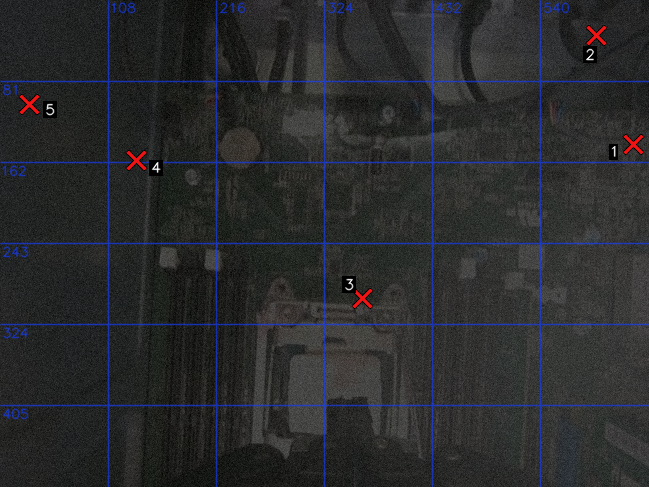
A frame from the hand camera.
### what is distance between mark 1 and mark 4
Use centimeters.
About 23.9 centimetres apart.

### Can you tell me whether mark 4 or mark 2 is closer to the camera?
Should be mark 4.

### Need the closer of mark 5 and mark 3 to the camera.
Mark 5, by the look of it.

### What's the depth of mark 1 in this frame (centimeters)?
Estimated at 19.7 centimetres.

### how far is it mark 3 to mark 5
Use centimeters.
Looks like 14.8 centimetres.

